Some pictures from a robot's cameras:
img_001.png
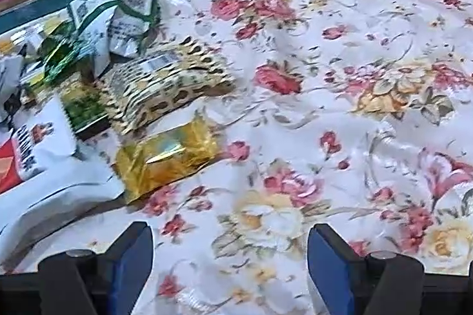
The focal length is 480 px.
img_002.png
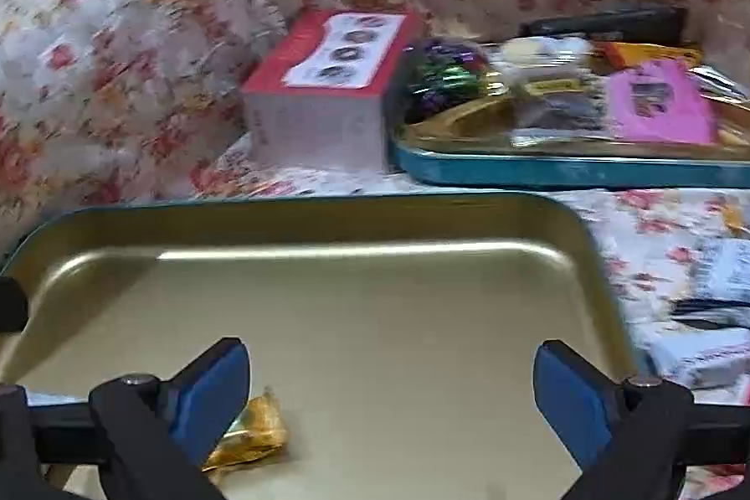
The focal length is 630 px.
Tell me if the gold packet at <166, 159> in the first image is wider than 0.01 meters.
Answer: yes
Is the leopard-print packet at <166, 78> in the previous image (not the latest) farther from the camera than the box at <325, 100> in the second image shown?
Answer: no
